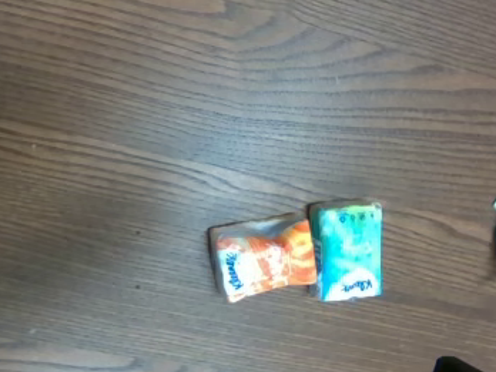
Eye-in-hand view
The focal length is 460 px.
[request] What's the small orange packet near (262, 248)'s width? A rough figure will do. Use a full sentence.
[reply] The physical width of the small orange packet near (262, 248) comes out to 3 in.
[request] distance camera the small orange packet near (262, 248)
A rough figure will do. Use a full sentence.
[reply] The depth of the small orange packet near (262, 248) is 13 in.
